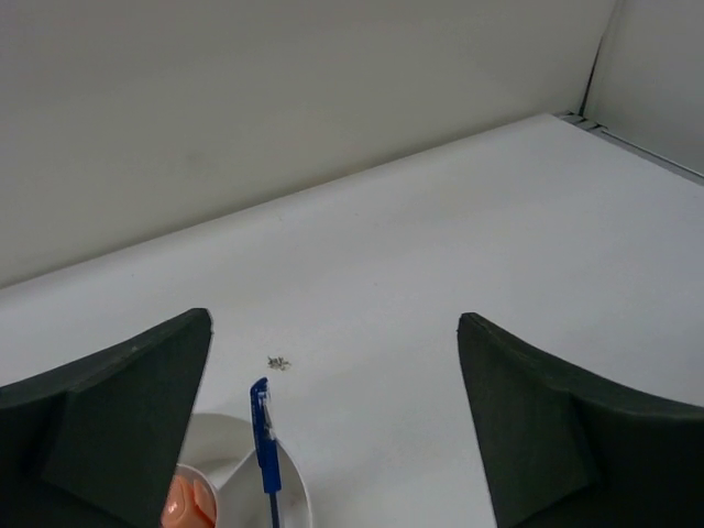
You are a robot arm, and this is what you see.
Query: For alignment with the blue pen at 265,446, would you move the gripper left or right?
A. right
B. left
Result: B. left
Query: Measure how far the white cup at 299,496 is from the gripper's fingertips.
A. 15 cm
B. 4 cm
C. 8 cm
Result: A. 15 cm
Query: Does aligning the hand with the orange marker at 188,505 involve moving right?
A. Yes
B. No
Result: B. No
